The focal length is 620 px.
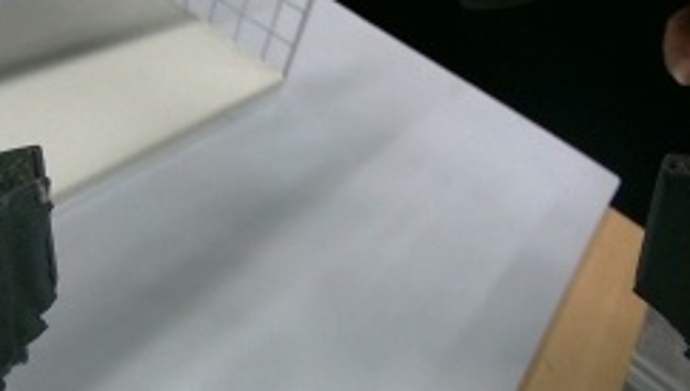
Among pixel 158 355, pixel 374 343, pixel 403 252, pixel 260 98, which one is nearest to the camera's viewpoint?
pixel 158 355

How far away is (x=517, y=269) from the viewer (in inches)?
15.43

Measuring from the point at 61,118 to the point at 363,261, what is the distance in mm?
181

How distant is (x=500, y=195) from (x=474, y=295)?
10.6 centimetres

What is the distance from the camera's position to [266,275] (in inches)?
12.37

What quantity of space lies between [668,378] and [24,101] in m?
1.257

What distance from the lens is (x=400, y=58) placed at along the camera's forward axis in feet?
1.780

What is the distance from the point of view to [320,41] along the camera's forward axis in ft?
1.685

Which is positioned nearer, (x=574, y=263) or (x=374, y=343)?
(x=374, y=343)

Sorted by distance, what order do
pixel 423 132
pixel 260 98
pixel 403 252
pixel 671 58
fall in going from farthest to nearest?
pixel 423 132 → pixel 260 98 → pixel 403 252 → pixel 671 58

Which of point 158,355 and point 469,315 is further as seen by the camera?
point 469,315

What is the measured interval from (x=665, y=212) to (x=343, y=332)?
0.763 ft

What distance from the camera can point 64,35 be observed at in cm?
36.7

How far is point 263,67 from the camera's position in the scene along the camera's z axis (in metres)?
0.425

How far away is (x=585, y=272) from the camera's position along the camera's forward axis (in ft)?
1.465

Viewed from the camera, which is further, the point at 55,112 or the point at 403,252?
the point at 403,252

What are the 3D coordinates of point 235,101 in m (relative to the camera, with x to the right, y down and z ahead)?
(-0.070, -0.060, 0.385)

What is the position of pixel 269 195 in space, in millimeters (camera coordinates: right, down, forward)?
(-44, 0, 357)

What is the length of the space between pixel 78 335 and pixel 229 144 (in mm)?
157

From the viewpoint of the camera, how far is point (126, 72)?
0.364 meters

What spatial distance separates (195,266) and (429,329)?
0.125 metres

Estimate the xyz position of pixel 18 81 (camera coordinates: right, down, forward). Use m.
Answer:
(-0.180, -0.063, 0.323)

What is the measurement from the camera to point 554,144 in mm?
526
